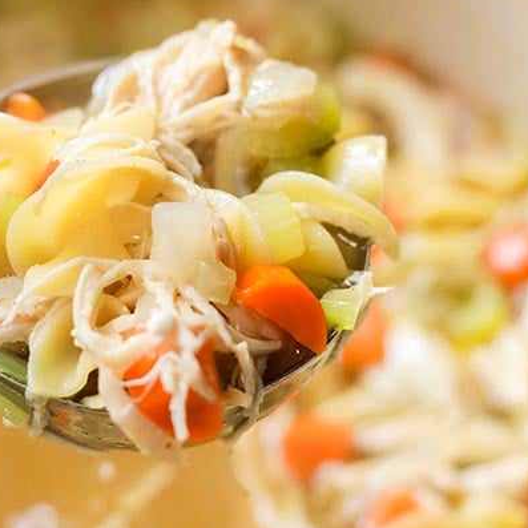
The maximum extent of the celery piece at pixel column 299, row 129 is roughly 0.02 m.
The width across the sliced carrot at pixel column 161, row 398 works out to 0.02 m.
End to end, the diced onion at pixel column 190, row 249 spans about 0.02 m.
